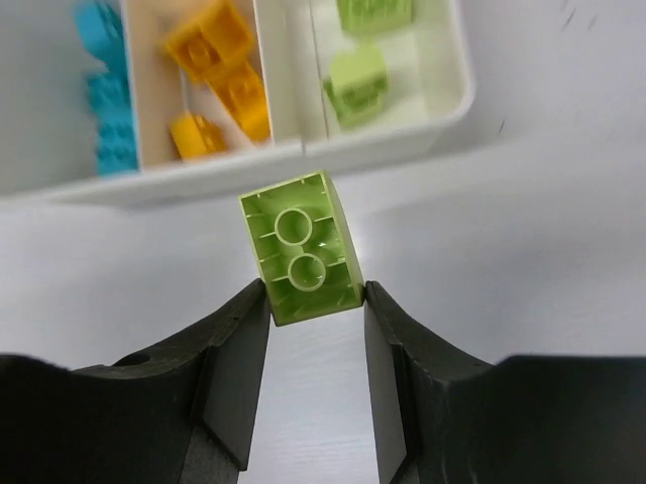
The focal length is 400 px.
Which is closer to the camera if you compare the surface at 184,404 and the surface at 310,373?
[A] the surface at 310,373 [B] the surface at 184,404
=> B
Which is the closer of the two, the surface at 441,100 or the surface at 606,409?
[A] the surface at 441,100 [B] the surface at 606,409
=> B
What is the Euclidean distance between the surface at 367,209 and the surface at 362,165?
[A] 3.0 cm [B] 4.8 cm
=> A
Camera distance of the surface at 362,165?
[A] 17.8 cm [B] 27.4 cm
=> B
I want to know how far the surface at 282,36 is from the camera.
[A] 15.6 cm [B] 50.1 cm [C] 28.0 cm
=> C
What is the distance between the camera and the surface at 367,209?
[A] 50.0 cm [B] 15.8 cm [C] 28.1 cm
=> C
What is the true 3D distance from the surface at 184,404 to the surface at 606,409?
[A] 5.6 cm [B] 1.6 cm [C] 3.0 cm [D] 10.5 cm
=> A
